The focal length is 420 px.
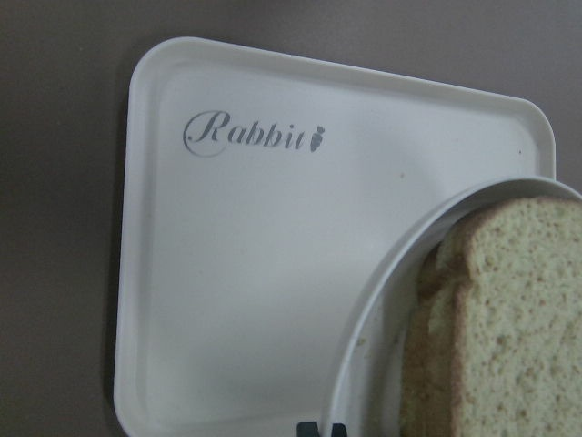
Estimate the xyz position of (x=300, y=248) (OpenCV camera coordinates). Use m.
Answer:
(0.006, 0.017, 0.264)

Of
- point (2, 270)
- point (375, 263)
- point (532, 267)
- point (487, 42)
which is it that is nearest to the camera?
point (532, 267)

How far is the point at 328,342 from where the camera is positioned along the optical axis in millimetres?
268

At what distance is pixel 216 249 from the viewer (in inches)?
9.71

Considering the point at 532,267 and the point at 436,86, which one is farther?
the point at 436,86

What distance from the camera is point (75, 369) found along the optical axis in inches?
8.66

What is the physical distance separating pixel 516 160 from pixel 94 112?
0.299 m

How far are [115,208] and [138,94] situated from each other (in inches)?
2.52

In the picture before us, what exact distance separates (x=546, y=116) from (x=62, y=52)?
0.348 m

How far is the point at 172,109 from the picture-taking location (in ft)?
0.790

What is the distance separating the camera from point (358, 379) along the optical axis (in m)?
0.174

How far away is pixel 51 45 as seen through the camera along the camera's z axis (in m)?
0.222

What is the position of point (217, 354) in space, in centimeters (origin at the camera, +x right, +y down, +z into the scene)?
(-4.3, 7.7, 24.4)

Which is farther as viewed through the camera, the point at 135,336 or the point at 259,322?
the point at 259,322

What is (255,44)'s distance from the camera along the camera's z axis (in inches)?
10.26

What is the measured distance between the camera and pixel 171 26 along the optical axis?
9.59 inches

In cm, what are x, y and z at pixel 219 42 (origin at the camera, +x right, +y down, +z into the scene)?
(-4.2, -10.4, 24.5)

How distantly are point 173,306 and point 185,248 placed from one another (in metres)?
0.033

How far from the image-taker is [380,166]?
28.6cm

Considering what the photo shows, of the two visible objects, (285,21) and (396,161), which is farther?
(396,161)

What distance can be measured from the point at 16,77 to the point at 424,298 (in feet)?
0.751

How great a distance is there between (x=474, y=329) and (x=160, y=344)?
16.1cm

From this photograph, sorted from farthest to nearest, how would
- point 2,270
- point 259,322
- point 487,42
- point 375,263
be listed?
1. point 487,42
2. point 375,263
3. point 259,322
4. point 2,270
